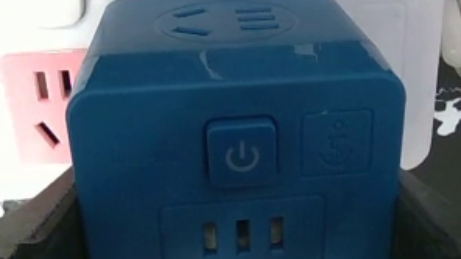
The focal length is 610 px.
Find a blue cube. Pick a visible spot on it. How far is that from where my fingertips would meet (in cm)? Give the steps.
Where the fingertips would meet: at (241, 169), depth ≈ 14.9 cm
Blue cube: at (234, 120), depth ≈ 10.4 cm
Forward = object depth − fingertip depth = 10.4 − 14.9 = -4.5 cm
Right of the fingertips ≈ -0.1 cm
Down from the fingertips ≈ -1.4 cm
Distance = √(forward² + right² + down²) = √((-4.5)² + (-0.1)² + (-1.4)²) = 4.7 cm
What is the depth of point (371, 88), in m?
0.105
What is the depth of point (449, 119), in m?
0.211
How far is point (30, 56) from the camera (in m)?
0.157
